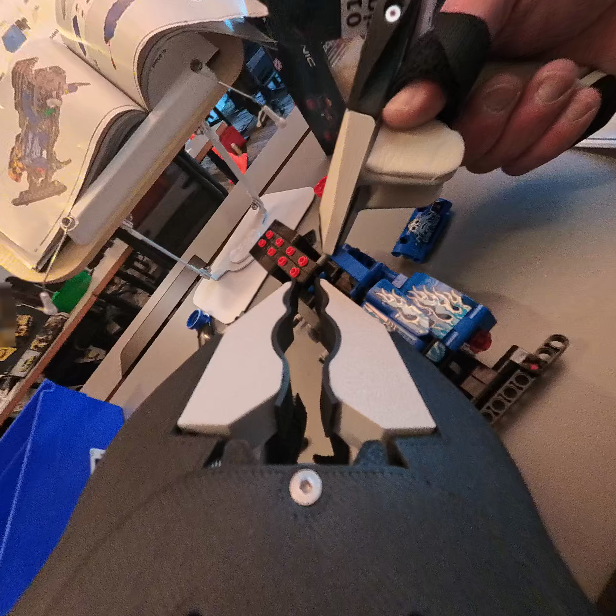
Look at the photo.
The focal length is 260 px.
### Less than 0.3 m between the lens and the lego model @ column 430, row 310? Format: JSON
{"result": true}

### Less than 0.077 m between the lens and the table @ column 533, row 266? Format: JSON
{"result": false}

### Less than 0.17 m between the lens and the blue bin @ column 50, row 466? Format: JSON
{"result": false}

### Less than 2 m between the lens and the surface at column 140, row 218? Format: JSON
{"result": true}

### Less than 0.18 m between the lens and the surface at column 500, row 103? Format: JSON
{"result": true}

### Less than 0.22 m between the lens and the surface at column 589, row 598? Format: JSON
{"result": true}

